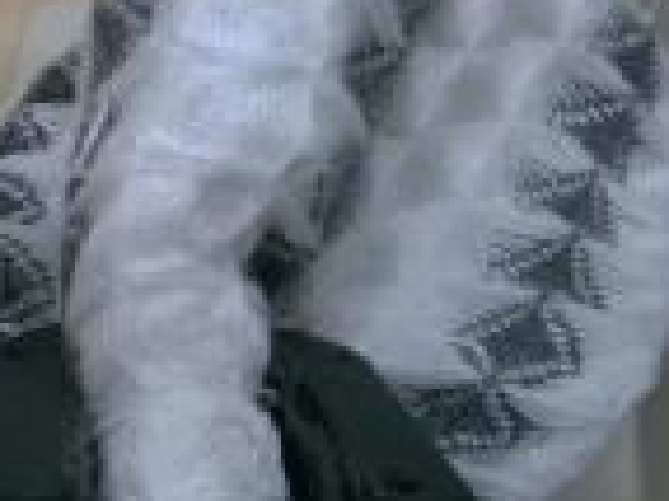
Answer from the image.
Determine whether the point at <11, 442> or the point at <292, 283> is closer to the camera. The point at <11, 442>
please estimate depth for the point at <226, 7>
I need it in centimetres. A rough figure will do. 9 cm
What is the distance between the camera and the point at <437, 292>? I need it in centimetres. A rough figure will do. 10 cm
